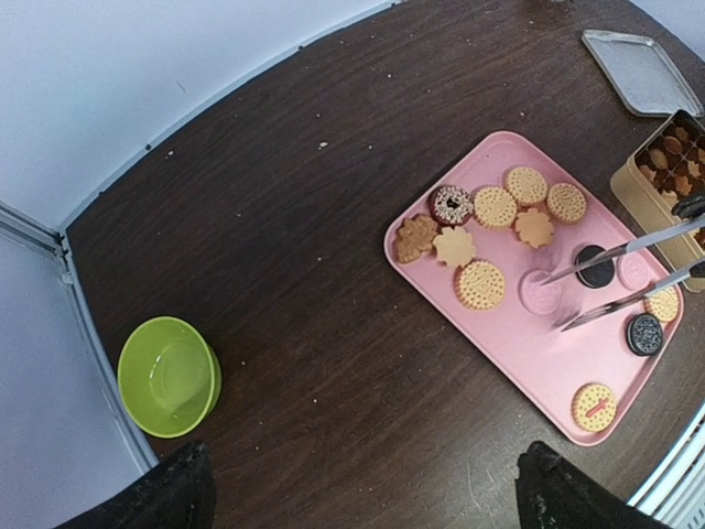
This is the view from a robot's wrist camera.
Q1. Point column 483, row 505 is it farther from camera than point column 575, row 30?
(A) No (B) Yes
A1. (A)

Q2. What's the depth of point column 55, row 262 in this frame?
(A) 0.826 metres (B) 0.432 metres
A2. (B)

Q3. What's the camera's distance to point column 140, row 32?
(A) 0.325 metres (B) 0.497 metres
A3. (A)

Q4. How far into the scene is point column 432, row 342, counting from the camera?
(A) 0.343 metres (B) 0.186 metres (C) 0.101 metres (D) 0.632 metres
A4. (A)

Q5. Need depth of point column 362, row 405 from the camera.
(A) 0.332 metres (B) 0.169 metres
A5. (A)

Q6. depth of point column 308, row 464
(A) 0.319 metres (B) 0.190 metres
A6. (A)

